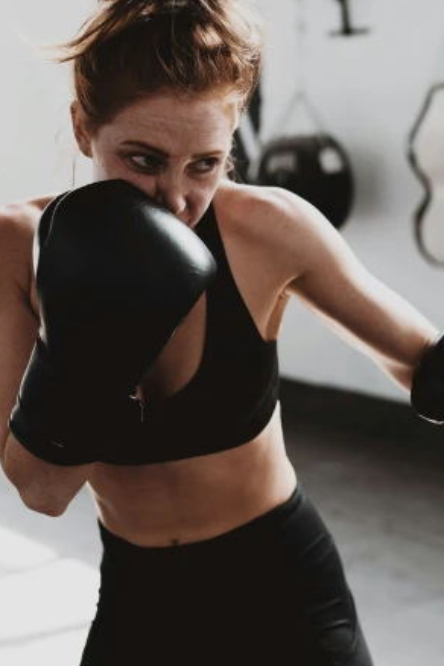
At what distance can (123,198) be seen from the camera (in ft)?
3.32

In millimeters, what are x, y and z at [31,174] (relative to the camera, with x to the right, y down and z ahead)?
(-1024, -853, 6122)

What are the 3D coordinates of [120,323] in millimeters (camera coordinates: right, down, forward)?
(-86, -9, 978)

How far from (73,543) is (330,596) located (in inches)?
85.4

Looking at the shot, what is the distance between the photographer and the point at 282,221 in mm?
1183

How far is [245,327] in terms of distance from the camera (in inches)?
45.3

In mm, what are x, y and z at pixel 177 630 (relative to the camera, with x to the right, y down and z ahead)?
(-44, 293, 1142)

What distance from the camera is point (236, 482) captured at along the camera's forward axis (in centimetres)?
118

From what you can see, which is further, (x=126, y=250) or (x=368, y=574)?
(x=368, y=574)

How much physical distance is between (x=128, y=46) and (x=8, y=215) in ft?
0.77

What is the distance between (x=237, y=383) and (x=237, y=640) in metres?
0.25

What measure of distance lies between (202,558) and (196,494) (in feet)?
0.21

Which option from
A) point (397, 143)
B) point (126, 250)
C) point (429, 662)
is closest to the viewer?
point (126, 250)

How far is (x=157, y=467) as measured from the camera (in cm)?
117

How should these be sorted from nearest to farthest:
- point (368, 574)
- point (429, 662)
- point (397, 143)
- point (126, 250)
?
1. point (126, 250)
2. point (429, 662)
3. point (368, 574)
4. point (397, 143)

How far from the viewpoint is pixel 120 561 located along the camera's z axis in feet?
3.93

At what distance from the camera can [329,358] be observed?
15.5 ft

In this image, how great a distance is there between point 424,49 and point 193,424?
327 centimetres

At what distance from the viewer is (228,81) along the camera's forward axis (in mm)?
1047

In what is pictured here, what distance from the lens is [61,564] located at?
3.09 metres

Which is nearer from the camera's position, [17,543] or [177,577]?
[177,577]

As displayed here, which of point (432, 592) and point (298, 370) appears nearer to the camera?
point (432, 592)

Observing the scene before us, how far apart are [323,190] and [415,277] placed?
48cm
